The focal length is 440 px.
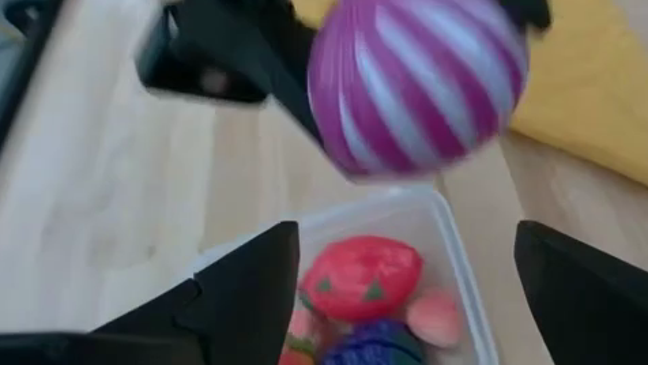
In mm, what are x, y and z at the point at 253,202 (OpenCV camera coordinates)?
(-53, 15, 352)

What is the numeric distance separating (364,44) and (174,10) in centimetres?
9.8

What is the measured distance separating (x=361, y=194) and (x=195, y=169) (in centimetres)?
16.6

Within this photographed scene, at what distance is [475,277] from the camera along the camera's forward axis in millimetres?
250

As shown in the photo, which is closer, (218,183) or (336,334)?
(336,334)

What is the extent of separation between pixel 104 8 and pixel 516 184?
2.045 feet

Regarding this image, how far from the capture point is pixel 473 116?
8.4cm

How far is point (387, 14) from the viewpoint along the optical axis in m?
0.08

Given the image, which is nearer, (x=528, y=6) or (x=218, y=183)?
(x=528, y=6)

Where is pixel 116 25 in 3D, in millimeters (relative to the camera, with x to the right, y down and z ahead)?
(-272, -208, 602)

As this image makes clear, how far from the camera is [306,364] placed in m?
0.23

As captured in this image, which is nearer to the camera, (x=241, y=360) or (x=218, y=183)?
(x=241, y=360)

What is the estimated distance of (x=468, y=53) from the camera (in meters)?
0.08

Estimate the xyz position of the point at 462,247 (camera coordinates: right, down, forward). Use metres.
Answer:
(0.084, 0.039, 0.261)

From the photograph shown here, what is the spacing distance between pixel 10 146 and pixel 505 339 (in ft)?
1.92

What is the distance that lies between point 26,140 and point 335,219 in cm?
43.3

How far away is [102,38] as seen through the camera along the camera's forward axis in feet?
1.96

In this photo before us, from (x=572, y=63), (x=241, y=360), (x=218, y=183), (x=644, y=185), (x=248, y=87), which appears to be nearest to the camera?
(x=241, y=360)

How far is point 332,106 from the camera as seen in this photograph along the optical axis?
0.09 meters

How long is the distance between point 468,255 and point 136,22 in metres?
0.52

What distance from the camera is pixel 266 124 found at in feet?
1.27

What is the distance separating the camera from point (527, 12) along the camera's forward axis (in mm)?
82

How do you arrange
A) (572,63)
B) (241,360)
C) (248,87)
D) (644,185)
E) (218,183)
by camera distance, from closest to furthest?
(241,360) → (248,87) → (644,185) → (572,63) → (218,183)
